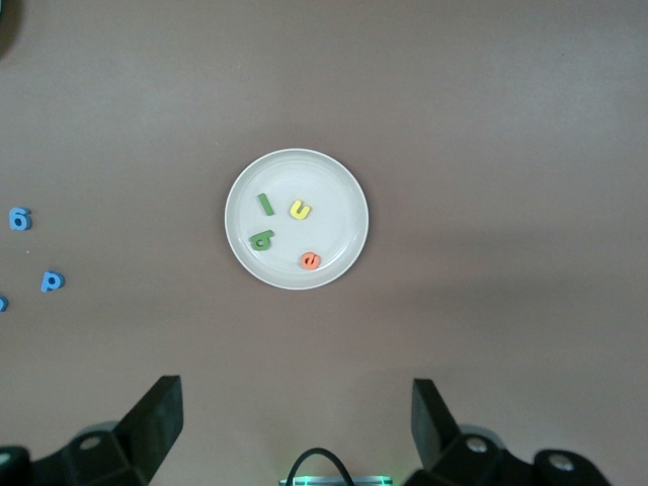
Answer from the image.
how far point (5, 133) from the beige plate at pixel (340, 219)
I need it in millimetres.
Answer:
480 millimetres
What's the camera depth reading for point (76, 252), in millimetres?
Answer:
577 millimetres
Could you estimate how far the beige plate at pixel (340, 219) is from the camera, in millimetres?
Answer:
563 millimetres
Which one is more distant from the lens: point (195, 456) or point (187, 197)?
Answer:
Point (195, 456)
